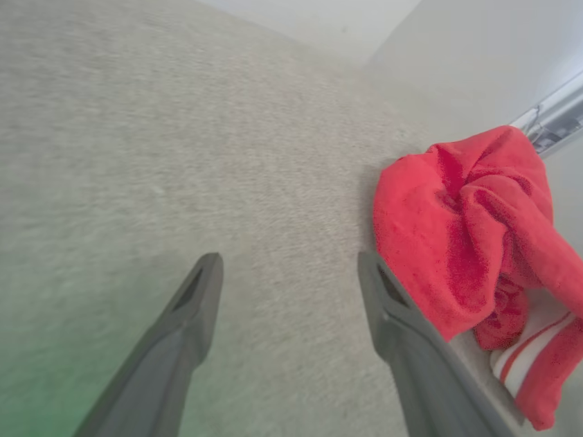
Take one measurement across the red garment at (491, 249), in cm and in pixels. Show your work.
Real size ~ 15.8 cm
Opposite edges: (423, 154), (575, 365)
Apparent size = sqrt((575 - 423)**2 + (365 - 154)**2) = 260 px
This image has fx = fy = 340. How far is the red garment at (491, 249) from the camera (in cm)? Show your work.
Depth = focal length * real size / apparent size = 340 * 15.8 / 260 = 20.7 cm
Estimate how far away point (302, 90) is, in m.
0.292
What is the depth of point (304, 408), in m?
0.143
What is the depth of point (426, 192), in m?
0.210
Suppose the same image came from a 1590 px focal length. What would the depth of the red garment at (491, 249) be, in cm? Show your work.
Depth = focal length * real size / apparent size = 1590 * 15.8 / 260 = 96.6 cm
